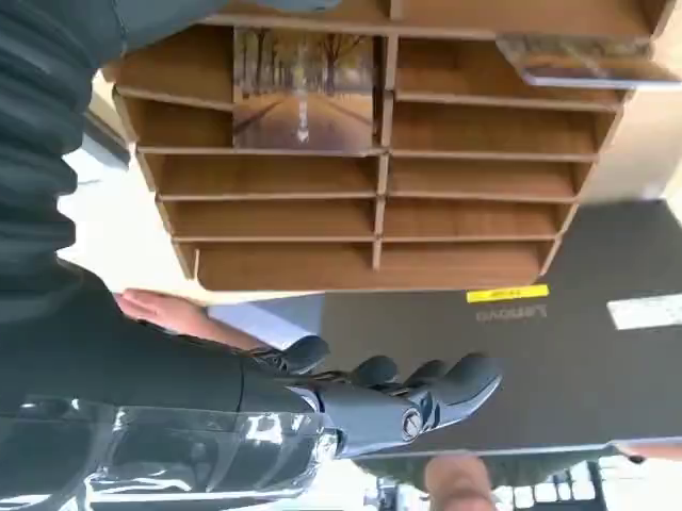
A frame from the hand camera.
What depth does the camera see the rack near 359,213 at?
From where the picture was taken, the rack near 359,213 is about 23.5 centimeters away.
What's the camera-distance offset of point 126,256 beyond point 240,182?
Measured from the camera, point 126,256 sits behind point 240,182 by 34.2 centimeters.
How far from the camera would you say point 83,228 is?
In camera coordinates, point 83,228 has a depth of 48.0 centimeters.
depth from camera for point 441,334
The camera depth at point 441,334 is 39.3 centimeters.
